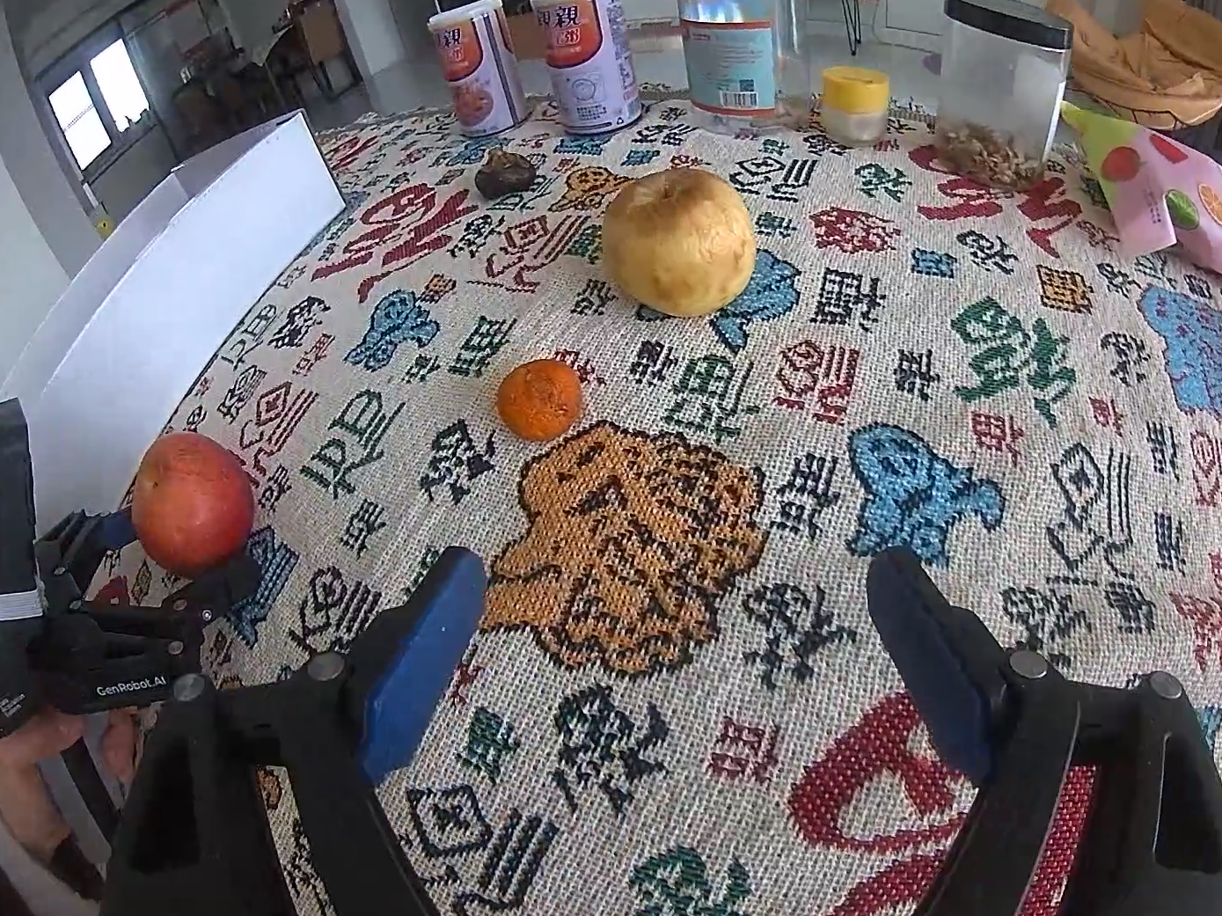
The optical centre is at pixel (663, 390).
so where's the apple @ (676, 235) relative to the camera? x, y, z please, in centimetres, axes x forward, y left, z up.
19.8, -0.1, 6.5

